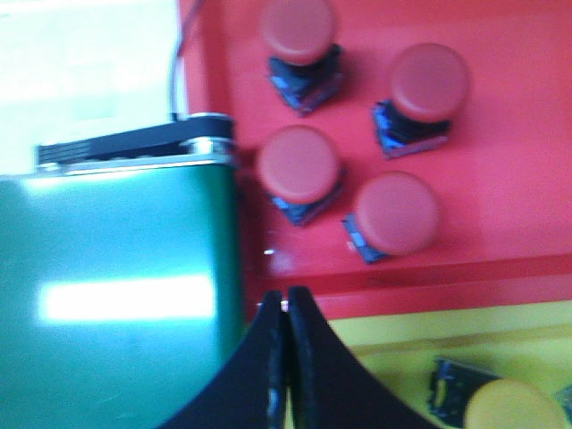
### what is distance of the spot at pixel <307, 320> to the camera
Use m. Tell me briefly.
Maybe 0.095 meters.

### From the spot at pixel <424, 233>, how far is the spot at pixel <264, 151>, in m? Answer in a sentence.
That's roughly 0.081 meters.

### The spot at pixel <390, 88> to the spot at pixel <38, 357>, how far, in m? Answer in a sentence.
The distance is about 0.205 meters.

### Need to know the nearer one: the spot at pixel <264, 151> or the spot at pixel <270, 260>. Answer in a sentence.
That's the spot at pixel <264, 151>.

